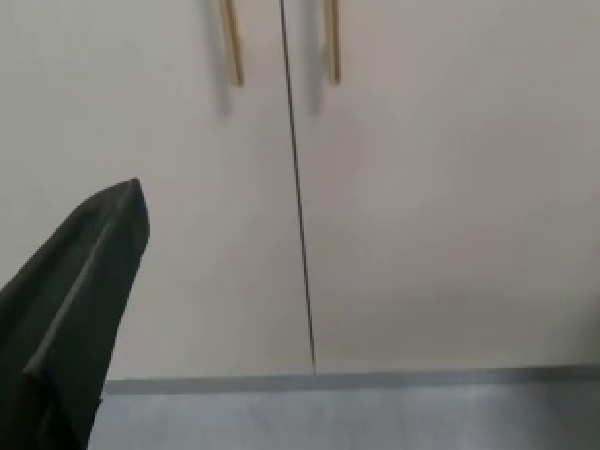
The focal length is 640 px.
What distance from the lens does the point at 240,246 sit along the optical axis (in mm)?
709

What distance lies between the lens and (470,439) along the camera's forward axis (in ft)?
2.96

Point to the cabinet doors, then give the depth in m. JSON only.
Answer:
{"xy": [497, 123], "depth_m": 0.591}

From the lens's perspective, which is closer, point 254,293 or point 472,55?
point 472,55

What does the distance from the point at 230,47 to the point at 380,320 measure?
423 millimetres

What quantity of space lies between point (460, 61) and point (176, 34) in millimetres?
247

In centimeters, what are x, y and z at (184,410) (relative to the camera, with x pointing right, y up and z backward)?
(-17.6, -28.5, -97.6)

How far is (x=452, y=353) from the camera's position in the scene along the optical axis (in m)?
0.84

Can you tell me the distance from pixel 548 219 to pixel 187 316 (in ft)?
1.46

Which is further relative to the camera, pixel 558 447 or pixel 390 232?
pixel 558 447

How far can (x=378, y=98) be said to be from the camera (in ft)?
1.89

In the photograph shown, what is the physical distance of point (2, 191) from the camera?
65.8 cm

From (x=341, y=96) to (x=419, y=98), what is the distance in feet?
0.24

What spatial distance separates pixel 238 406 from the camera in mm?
972

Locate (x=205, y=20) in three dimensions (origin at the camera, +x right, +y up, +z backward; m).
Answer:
(-0.077, 0.170, -0.529)

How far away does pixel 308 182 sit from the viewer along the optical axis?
0.65 m

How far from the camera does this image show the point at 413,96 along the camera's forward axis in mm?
574

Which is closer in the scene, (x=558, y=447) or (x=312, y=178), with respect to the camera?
(x=312, y=178)
